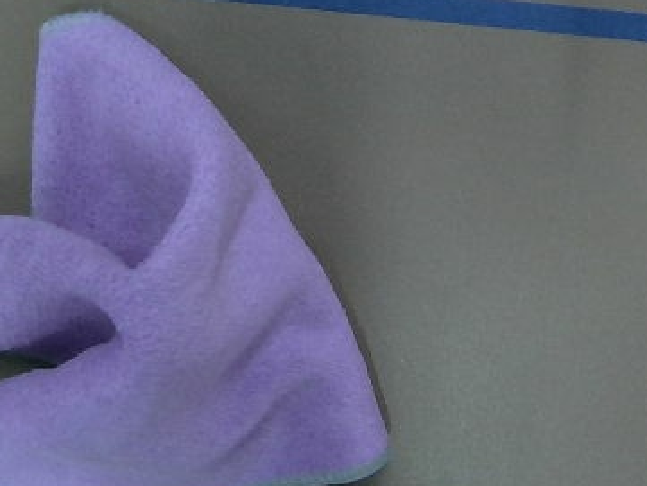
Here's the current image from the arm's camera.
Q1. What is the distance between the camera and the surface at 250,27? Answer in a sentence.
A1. The surface at 250,27 has a depth from the camera of 30.1 centimetres.

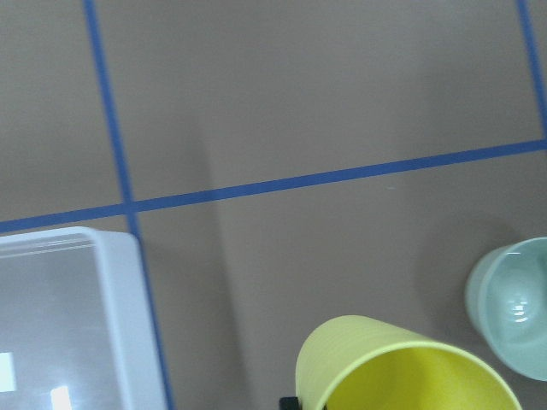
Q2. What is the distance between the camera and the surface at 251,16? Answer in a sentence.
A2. The surface at 251,16 has a depth from the camera of 36.6 centimetres.

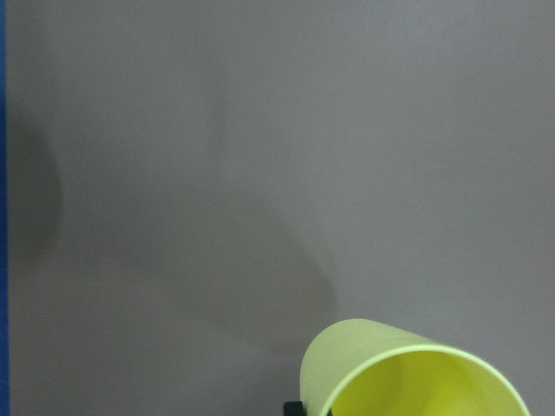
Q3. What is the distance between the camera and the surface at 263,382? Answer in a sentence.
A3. The surface at 263,382 has a depth from the camera of 24.3 centimetres.

